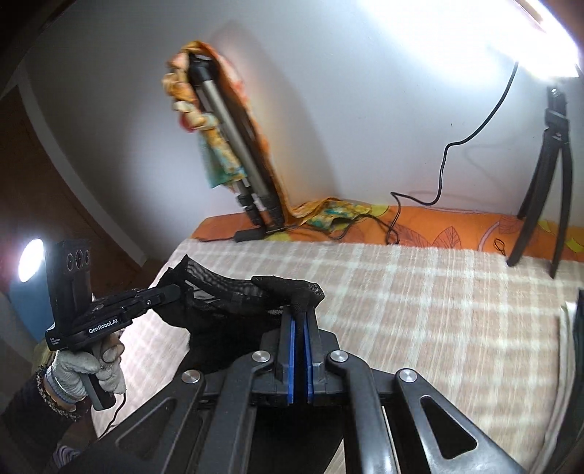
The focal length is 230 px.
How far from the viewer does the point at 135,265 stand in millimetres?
1385

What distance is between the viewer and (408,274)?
0.747 ft

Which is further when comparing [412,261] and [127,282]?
[127,282]

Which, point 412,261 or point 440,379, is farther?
point 412,261

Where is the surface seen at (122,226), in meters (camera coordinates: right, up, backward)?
(-1.267, 0.198, -1.303)

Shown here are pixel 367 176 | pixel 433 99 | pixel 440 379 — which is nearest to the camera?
pixel 440 379

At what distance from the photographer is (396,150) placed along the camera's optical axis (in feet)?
0.784

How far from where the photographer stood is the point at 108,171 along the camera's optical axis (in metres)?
0.735

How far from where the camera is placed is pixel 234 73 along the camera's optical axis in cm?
21.8

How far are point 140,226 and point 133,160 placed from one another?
2.155ft

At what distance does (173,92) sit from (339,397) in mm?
338

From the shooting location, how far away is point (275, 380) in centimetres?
6.8

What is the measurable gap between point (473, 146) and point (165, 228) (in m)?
1.052

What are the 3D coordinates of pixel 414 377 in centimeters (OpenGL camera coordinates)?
(4.1, -4.3, -6.0)

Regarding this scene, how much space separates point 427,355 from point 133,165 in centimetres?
88.5

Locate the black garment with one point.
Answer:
(233, 292)

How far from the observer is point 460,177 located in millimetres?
215

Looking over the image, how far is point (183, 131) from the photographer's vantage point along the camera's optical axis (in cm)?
36.8
